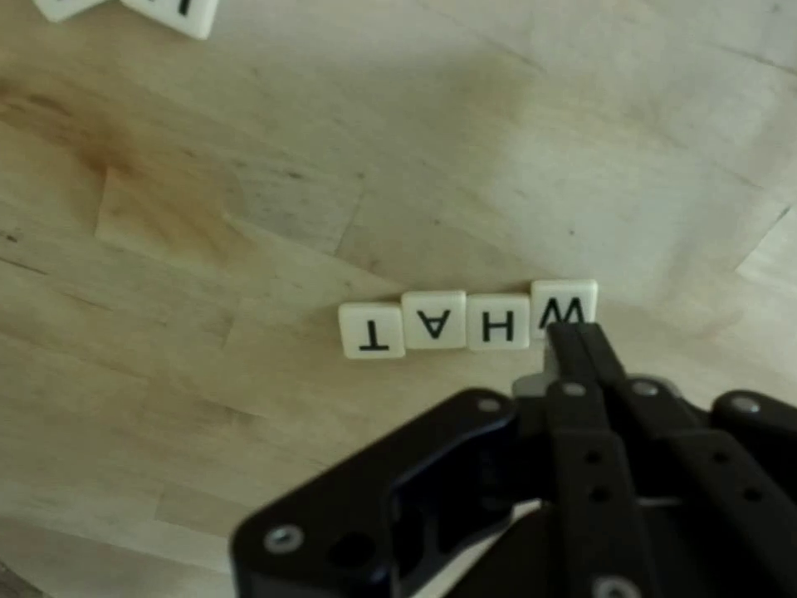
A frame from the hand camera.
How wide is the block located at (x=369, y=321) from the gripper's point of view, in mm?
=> 18 millimetres.
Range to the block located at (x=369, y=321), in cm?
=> 17.9 centimetres.
